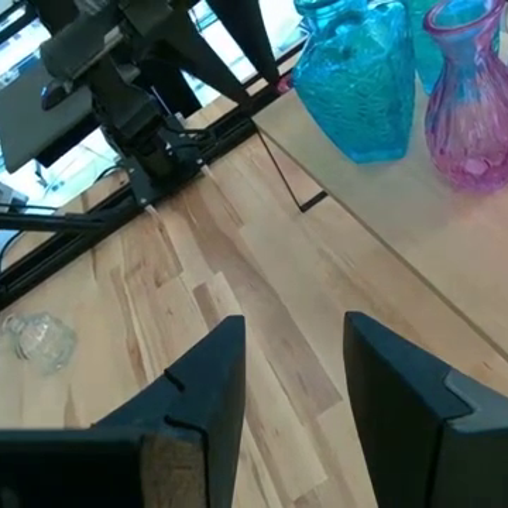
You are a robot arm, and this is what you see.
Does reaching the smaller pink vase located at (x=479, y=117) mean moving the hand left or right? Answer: right
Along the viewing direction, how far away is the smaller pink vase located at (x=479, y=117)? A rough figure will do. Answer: 25 cm
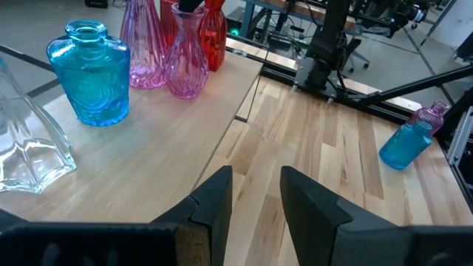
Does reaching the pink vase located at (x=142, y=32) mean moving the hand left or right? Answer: left
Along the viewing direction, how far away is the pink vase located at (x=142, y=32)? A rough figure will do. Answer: 29 cm
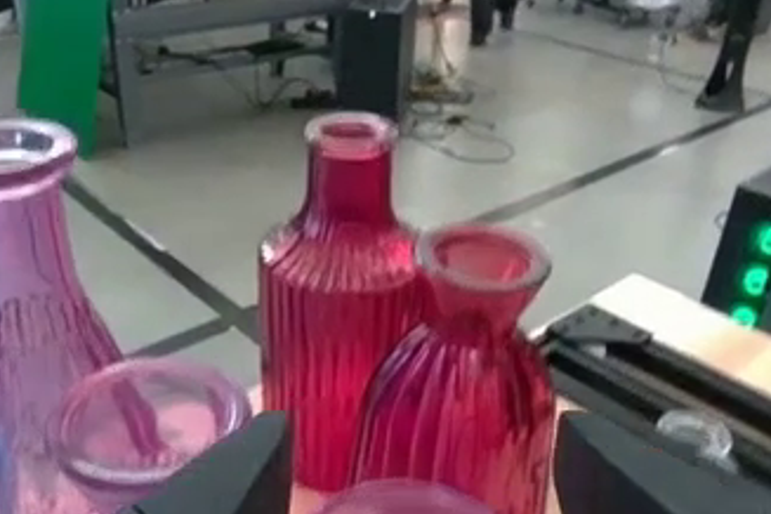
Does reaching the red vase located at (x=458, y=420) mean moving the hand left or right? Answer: right
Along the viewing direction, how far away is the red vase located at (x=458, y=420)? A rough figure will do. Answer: 22 cm
